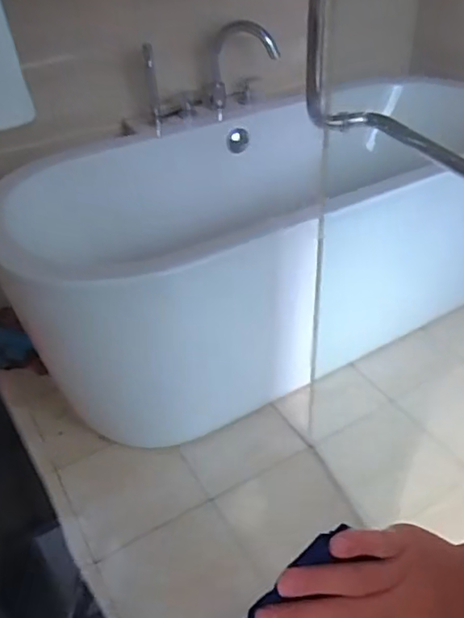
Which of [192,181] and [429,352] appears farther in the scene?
[192,181]

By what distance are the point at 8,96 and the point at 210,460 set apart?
1.029 m

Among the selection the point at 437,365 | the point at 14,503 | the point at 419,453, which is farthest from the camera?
the point at 437,365

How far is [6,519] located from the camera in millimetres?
1246

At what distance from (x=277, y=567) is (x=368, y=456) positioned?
382mm

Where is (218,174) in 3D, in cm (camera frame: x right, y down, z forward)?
(-4.1, -42.4, 182.9)

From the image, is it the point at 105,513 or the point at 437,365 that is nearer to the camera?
the point at 105,513

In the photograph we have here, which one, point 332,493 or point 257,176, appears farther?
point 257,176

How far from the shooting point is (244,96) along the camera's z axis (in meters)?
1.909

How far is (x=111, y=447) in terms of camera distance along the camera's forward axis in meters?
1.442

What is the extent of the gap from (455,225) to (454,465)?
65.0cm

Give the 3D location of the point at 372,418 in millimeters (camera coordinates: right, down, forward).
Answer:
(378, 294, 1510)

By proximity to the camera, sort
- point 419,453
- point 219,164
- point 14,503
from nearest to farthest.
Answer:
point 14,503
point 419,453
point 219,164

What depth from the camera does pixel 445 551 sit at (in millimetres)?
345

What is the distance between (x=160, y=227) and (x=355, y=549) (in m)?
1.671

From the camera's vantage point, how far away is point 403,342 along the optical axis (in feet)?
5.510

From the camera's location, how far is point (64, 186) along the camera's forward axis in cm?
165.4

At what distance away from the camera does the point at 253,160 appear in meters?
1.842

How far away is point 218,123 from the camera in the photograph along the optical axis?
170.0 centimetres

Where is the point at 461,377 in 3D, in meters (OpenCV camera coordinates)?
(0.654, 0.195, 1.597)

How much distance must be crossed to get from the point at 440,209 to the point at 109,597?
1208 millimetres

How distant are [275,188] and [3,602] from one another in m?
1.444

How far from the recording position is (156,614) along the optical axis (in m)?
1.142
